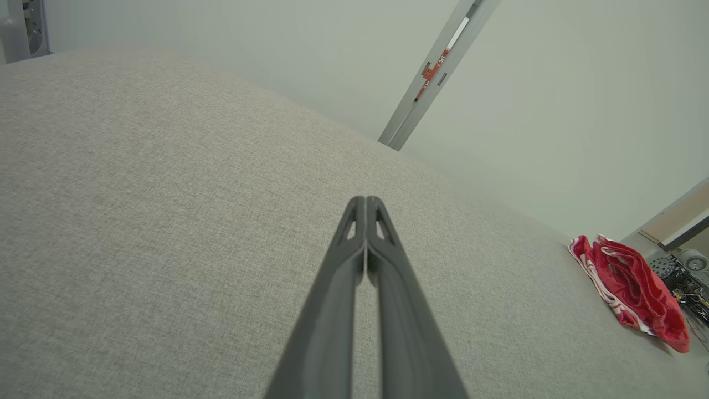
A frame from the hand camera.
The camera is separated from the garment at [632, 287] by forty-three centimetres.
Between the spot at pixel [549, 216] and the spot at pixel [113, 363], the one that lies farther from the camera is the spot at pixel [549, 216].
The estimated depth of the spot at pixel [224, 127] from the camera is thirty-one centimetres.
